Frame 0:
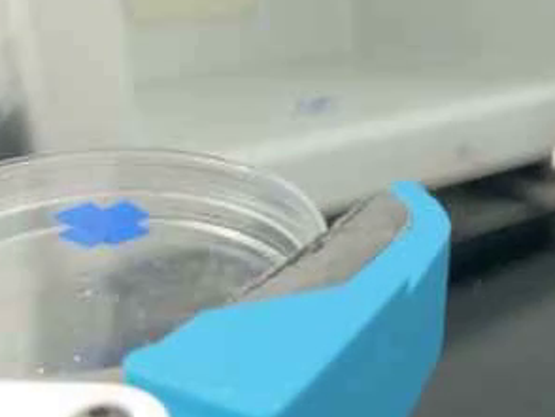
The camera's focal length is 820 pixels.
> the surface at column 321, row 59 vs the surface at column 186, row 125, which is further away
the surface at column 321, row 59
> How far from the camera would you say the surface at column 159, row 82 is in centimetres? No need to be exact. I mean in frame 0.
64 cm
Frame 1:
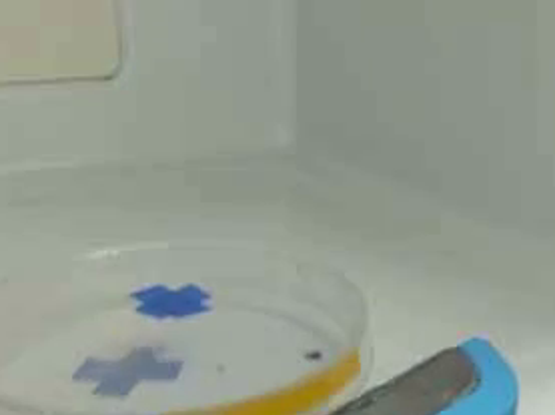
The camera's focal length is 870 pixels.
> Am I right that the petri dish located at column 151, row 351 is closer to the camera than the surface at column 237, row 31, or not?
yes
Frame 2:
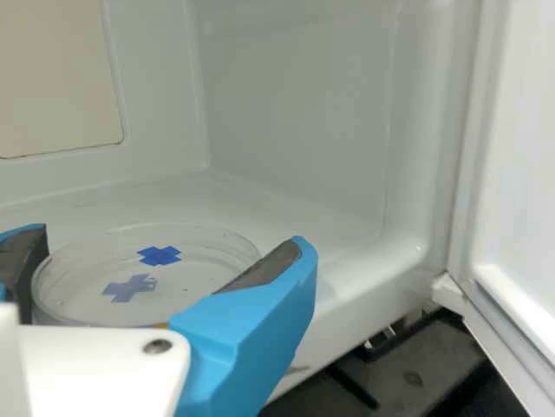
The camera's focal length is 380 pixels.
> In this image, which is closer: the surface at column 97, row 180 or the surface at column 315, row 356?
the surface at column 315, row 356
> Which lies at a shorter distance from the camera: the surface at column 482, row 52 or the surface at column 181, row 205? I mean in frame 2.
the surface at column 482, row 52
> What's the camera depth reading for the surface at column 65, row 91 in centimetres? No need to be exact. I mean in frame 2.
35 cm
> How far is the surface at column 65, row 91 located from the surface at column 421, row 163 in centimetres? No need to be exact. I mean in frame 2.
32 cm
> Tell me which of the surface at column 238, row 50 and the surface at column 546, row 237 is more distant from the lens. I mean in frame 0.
the surface at column 238, row 50
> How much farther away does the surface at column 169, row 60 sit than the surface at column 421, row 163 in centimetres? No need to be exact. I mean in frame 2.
18 cm
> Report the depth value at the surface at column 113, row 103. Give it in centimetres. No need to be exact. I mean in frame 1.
44 cm
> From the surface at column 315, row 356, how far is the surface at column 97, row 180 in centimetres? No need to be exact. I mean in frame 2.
31 cm
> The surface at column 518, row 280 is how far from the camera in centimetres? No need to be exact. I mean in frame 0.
38 cm
